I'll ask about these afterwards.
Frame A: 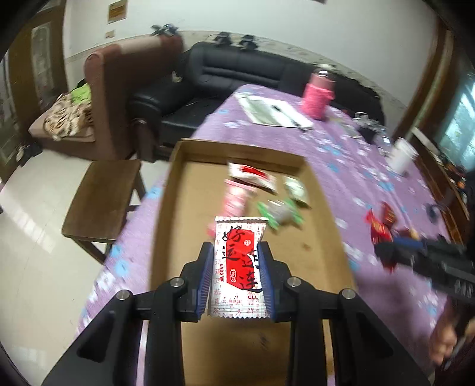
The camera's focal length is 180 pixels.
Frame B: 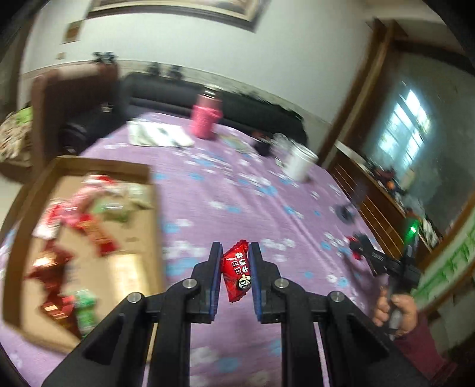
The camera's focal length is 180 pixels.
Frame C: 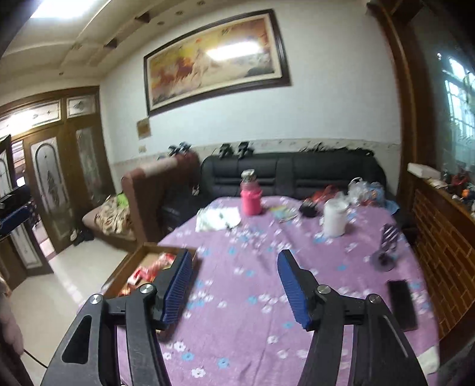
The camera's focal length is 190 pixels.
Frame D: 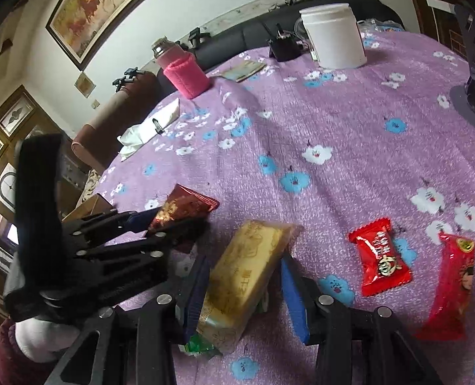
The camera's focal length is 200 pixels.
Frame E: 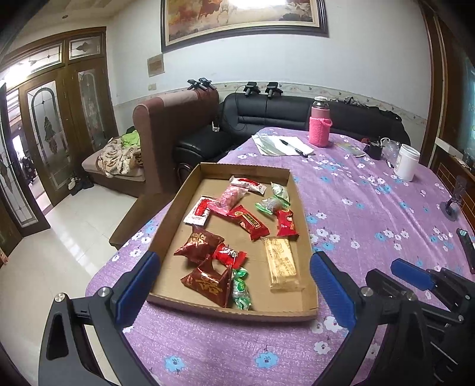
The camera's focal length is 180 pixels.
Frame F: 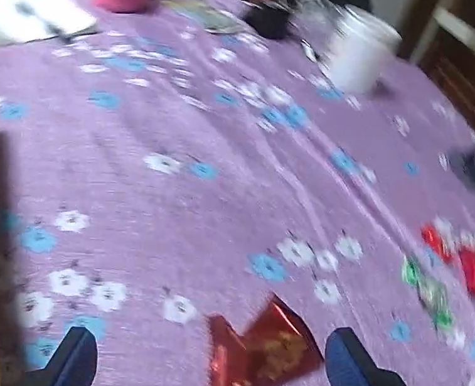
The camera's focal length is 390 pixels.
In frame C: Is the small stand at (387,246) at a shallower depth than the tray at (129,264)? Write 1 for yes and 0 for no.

1

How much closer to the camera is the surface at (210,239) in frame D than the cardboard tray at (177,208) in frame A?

44 mm

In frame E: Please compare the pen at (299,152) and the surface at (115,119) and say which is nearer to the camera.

the pen at (299,152)

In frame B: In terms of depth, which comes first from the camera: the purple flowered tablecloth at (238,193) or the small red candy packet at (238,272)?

the small red candy packet

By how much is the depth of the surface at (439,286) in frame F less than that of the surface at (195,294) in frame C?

109 mm

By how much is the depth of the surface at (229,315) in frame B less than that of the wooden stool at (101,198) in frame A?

314 mm

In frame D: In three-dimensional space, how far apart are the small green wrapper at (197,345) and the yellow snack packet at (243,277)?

51 mm

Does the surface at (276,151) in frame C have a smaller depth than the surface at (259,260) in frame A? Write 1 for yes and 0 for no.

0

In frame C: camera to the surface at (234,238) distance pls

628 mm

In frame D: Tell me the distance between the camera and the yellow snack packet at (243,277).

107 mm

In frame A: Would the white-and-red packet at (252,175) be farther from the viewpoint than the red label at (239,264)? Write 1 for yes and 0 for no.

1

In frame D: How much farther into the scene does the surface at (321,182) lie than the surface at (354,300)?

59 mm

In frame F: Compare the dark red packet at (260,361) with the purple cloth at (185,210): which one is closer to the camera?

the dark red packet

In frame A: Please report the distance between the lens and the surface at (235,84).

1204 mm

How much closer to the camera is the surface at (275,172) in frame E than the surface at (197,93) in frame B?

924 mm

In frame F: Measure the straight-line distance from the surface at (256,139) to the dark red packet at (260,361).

215 mm

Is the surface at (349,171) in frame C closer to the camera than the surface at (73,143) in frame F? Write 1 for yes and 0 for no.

0

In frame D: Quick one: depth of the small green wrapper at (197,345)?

91 mm

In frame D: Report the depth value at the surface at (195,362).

104 mm

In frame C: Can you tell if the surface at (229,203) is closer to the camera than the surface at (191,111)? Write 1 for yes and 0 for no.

1

